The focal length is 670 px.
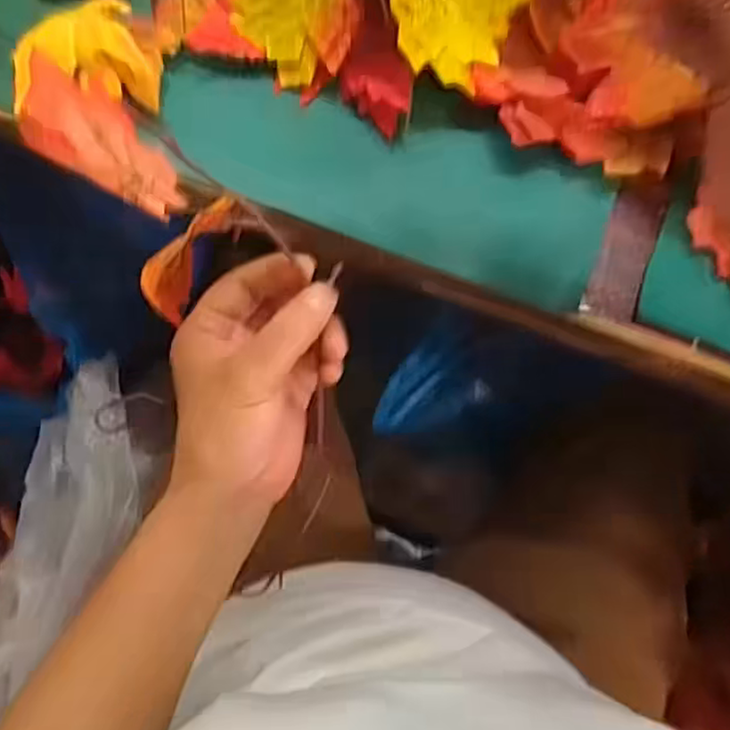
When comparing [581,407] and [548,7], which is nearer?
[548,7]

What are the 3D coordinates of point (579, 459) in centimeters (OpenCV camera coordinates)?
(19.2, 8.7, 64.6)

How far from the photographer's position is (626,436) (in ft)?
2.039

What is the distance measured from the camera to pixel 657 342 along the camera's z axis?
1.402ft

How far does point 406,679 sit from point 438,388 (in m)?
0.406

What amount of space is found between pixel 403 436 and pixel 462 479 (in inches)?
3.00

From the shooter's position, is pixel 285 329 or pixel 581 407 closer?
pixel 285 329

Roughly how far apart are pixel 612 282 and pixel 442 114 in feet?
0.489

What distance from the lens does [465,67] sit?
412 millimetres

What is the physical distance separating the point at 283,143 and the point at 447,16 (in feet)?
0.392

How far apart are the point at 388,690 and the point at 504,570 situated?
1.048 feet

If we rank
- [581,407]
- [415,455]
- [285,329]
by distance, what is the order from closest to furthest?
[285,329], [581,407], [415,455]

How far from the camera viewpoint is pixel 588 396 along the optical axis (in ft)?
2.143

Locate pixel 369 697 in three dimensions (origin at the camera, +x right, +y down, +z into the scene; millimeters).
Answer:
(0, 164, 332)

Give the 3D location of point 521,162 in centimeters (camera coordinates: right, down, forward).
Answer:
(9.7, -13.0, 44.8)

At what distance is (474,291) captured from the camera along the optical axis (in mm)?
434

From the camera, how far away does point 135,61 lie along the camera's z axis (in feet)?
1.276

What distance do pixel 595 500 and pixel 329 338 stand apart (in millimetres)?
397

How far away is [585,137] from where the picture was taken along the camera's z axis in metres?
0.420

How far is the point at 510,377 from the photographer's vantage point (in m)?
0.706

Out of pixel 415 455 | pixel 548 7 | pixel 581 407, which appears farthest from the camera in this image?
pixel 415 455

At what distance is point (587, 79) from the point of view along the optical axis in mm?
423

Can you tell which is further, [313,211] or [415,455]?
[415,455]
